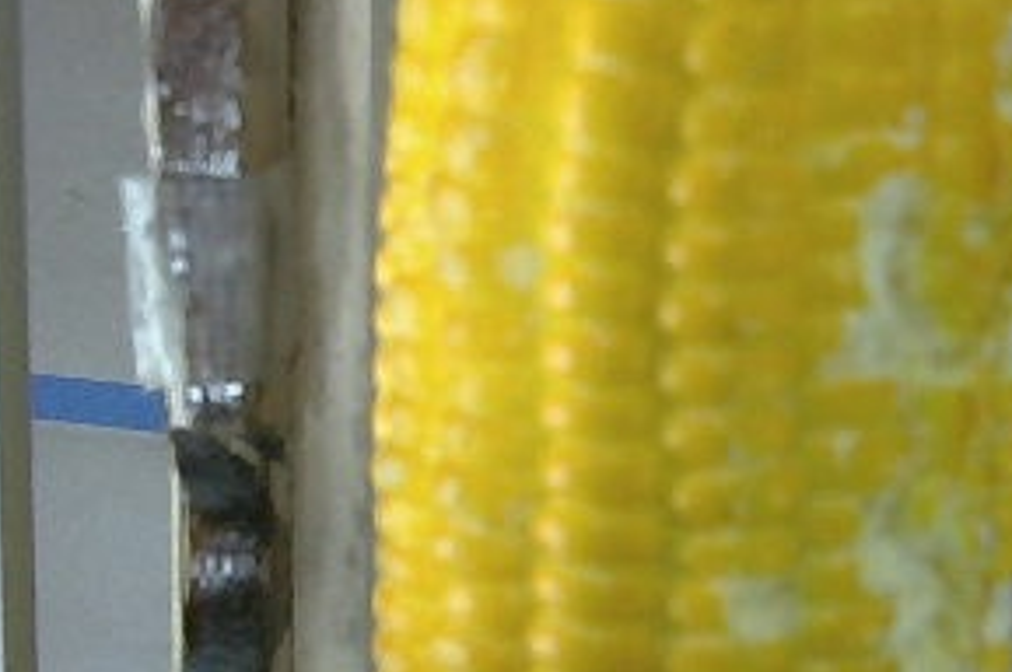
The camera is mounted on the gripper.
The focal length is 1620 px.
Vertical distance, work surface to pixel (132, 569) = 0.0 cm.
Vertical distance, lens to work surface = 34.6 cm.
